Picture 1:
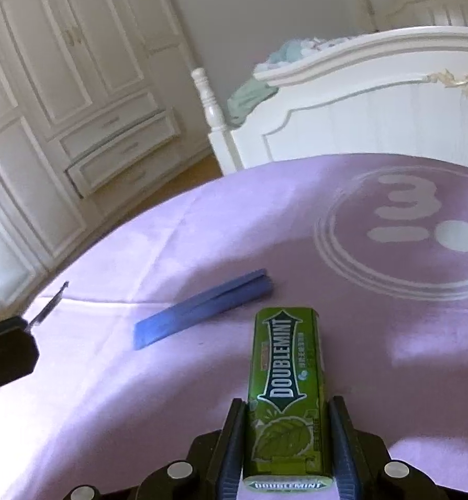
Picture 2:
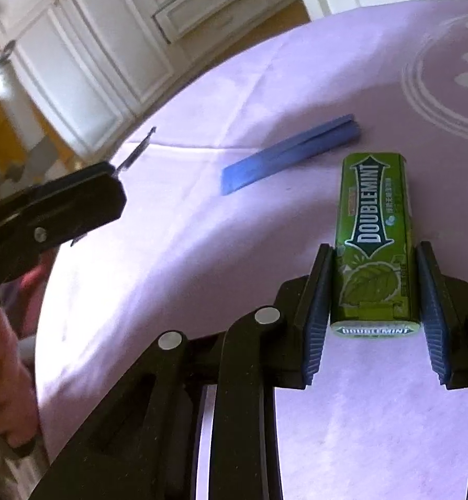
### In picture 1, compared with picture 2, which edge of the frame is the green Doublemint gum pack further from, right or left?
right

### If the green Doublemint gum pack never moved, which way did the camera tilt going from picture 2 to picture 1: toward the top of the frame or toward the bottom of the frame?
toward the top of the frame

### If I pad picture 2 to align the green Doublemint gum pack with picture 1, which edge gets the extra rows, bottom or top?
top

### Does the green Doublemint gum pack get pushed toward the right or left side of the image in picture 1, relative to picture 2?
left

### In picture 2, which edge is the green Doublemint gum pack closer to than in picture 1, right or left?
right

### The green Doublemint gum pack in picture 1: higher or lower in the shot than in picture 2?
lower

